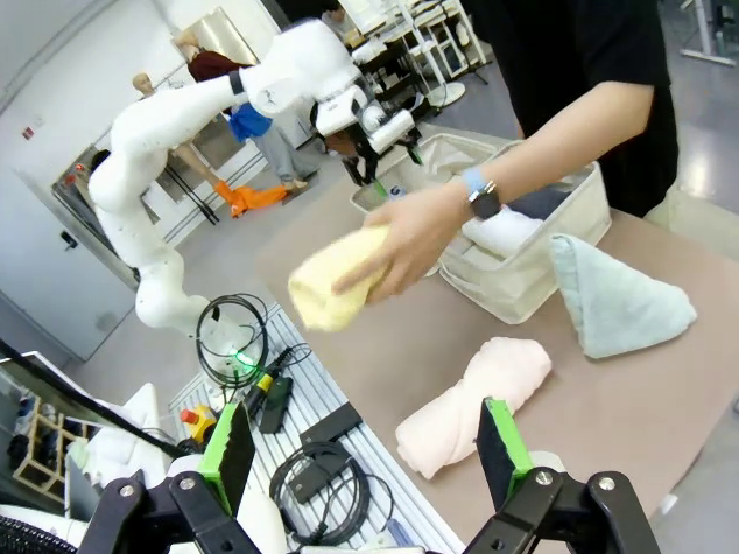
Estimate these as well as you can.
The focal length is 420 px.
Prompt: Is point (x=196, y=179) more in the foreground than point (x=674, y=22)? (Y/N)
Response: N.

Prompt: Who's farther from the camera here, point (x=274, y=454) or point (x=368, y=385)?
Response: Point (x=274, y=454).

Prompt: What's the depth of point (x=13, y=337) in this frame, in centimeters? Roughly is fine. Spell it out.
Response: Three hundred sixteen centimetres.

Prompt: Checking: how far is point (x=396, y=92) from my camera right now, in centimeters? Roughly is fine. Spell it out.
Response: Three hundred eight centimetres.

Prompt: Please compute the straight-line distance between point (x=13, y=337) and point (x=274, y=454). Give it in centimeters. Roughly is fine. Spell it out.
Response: Four hundred eight centimetres.

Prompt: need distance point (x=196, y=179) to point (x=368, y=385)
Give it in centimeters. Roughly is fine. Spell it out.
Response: Four hundred five centimetres.

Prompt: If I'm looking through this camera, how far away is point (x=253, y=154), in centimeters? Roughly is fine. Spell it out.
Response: Four hundred thirty-three centimetres.

